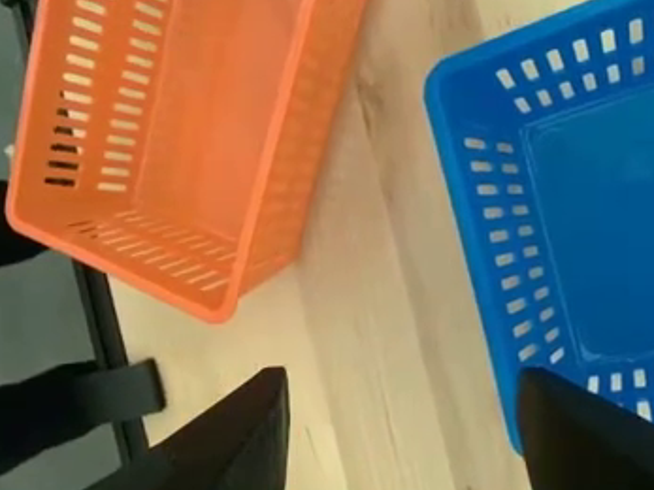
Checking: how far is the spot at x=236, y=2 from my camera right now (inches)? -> 10.4
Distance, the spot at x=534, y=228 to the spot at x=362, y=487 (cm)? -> 12.6
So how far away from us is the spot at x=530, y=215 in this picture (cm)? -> 20.8
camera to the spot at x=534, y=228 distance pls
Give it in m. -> 0.208
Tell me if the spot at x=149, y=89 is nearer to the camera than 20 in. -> Yes
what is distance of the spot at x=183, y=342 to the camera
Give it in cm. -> 28.4
